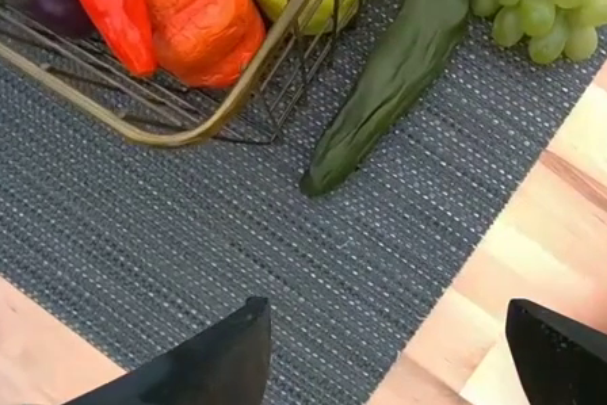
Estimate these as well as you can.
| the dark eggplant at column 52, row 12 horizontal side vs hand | left |
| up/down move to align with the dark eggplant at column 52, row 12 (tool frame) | up: 3.2 inches |
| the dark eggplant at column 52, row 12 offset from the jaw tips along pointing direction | 4.2 inches |
